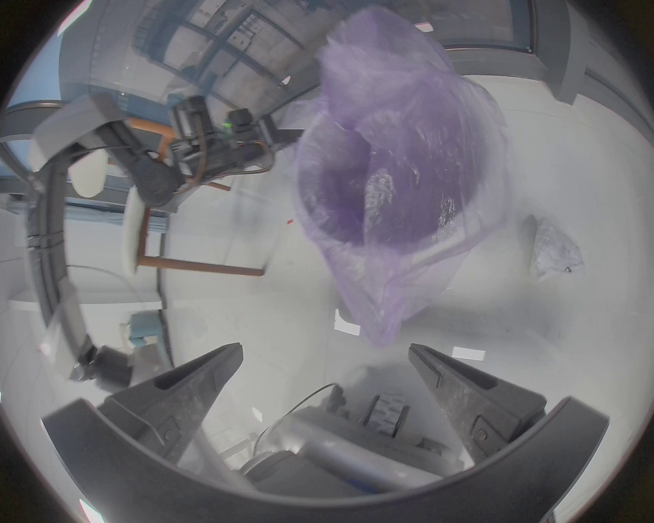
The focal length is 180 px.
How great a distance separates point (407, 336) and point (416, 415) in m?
0.197

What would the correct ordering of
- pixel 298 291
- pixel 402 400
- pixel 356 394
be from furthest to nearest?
pixel 298 291 > pixel 356 394 > pixel 402 400

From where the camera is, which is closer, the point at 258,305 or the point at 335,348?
the point at 335,348

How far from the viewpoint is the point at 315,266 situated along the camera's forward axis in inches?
19.25

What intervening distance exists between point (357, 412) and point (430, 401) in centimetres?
19.0

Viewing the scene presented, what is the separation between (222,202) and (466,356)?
47.47 inches

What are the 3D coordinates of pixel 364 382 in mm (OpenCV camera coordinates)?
(93, 292, 376)

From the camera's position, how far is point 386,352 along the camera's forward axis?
14.09 inches

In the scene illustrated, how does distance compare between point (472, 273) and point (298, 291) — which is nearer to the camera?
point (472, 273)

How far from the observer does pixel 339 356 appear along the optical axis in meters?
0.425

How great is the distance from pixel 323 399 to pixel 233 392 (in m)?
0.586

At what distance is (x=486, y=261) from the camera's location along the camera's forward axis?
0.868ft

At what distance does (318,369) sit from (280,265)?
0.345m

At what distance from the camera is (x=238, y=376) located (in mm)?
680

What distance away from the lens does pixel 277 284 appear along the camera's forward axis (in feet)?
1.904

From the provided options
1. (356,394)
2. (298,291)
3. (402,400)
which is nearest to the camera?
(402,400)

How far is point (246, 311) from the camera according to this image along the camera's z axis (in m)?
0.670

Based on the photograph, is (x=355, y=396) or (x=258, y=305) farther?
(x=258, y=305)

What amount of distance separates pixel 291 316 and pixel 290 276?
0.406ft

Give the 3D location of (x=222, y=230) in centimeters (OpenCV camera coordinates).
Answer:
(-55.4, -17.2, 85.3)

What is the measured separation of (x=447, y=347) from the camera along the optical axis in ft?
0.942

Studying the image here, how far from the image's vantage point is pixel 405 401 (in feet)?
1.021

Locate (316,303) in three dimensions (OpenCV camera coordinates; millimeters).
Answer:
(-26, 112, 481)
